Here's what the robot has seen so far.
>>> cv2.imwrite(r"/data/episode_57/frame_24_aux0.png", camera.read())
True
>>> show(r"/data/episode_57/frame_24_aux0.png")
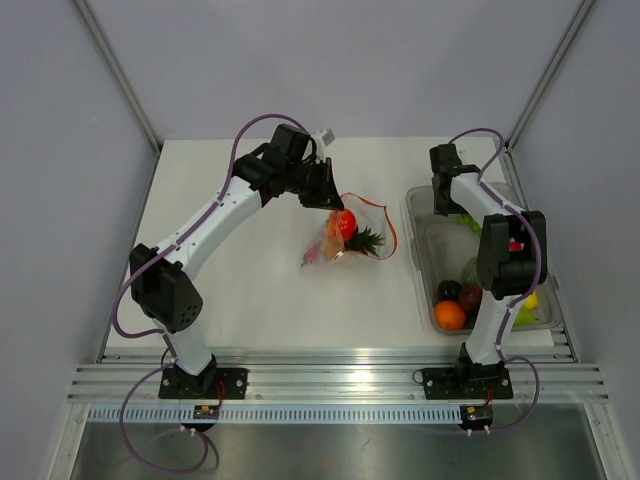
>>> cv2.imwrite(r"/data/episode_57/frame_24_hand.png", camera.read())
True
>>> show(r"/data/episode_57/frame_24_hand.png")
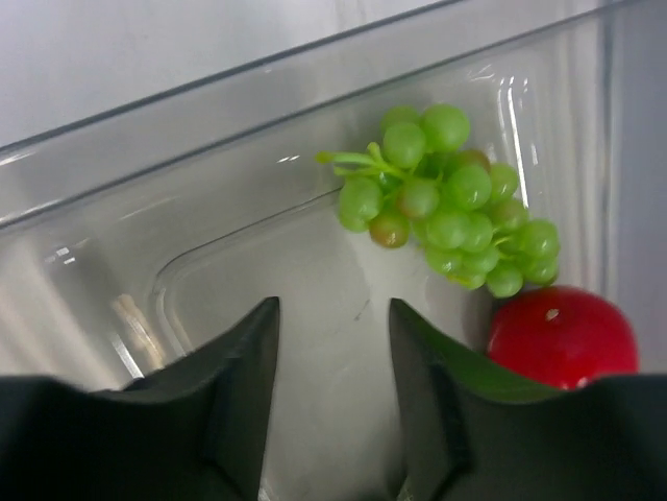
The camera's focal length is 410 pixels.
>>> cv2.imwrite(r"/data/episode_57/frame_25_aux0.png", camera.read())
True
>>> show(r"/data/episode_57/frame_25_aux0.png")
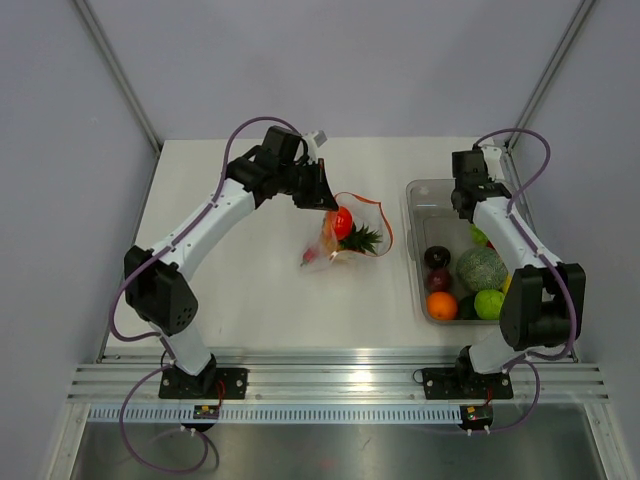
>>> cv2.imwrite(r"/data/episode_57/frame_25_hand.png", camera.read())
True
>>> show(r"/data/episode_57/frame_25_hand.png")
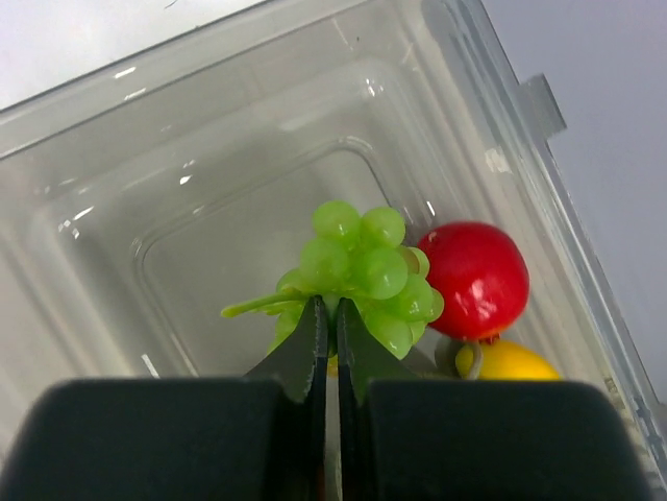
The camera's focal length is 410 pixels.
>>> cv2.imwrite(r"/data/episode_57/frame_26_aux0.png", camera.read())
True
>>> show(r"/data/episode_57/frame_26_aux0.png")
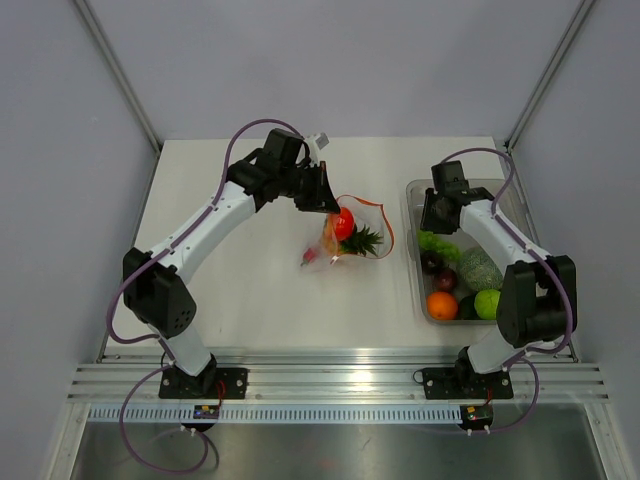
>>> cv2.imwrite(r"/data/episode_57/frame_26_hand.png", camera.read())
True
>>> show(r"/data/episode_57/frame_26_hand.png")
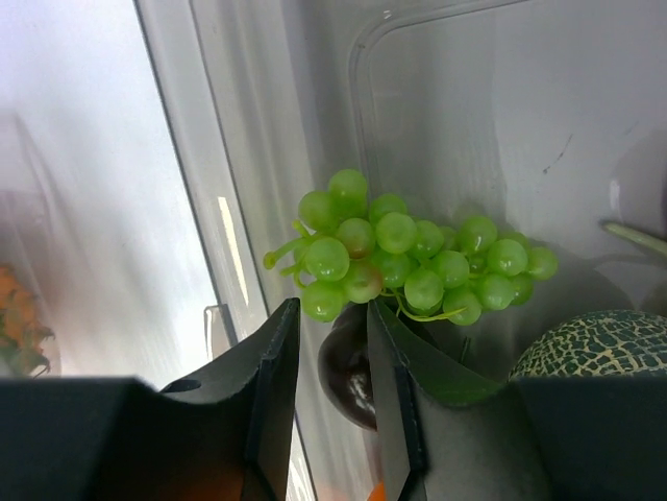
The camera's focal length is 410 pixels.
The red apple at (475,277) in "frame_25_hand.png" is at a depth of 243 mm.
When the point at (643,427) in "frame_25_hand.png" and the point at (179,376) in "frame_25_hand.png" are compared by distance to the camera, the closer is the point at (179,376) in "frame_25_hand.png".
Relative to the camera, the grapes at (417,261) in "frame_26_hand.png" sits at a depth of 195 mm.
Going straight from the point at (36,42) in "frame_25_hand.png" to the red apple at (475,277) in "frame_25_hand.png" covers 307 mm.
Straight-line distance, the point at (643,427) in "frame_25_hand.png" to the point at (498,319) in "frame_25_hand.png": 235 mm.
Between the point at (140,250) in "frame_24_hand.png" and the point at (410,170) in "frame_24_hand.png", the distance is 123 mm.
